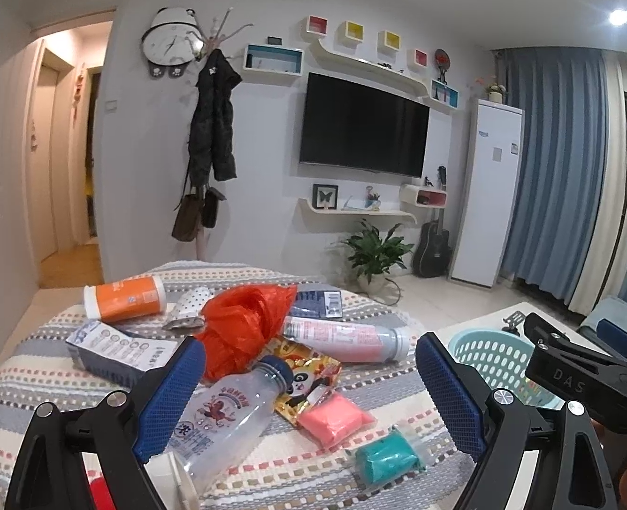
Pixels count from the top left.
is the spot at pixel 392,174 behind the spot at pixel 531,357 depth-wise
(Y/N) Y.
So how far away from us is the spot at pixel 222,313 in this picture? About 0.27 m.
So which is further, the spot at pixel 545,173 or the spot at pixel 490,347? The spot at pixel 545,173.
